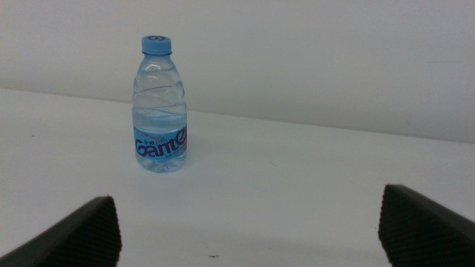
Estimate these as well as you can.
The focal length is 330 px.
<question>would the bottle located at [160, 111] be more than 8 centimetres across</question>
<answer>no</answer>
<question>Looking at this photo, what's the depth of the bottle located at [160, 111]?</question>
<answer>approximately 38.7 centimetres</answer>
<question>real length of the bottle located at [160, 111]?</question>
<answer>approximately 16.3 centimetres</answer>
